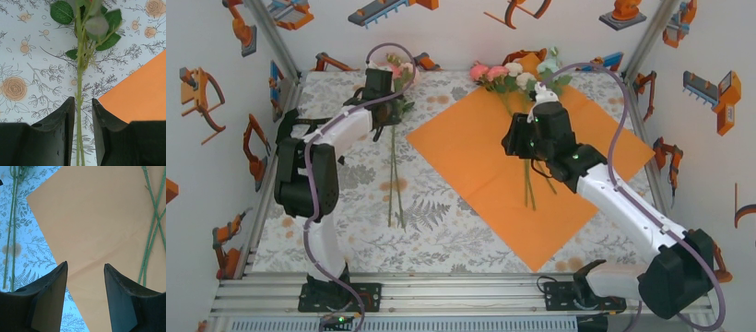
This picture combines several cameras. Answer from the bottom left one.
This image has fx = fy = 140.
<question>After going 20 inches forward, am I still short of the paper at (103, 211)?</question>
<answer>no</answer>
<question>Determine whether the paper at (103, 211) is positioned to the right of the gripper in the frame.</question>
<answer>yes</answer>
